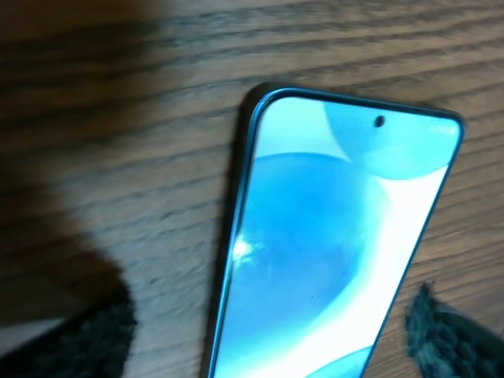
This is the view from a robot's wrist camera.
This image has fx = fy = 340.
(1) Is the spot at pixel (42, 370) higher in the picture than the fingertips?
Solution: no
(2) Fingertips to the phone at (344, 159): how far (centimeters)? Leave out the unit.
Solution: 4.7
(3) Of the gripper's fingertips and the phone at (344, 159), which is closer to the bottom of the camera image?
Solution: the gripper's fingertips
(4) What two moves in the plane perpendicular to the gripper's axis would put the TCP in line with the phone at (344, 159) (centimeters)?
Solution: 2.0 to the right; 3.8 up
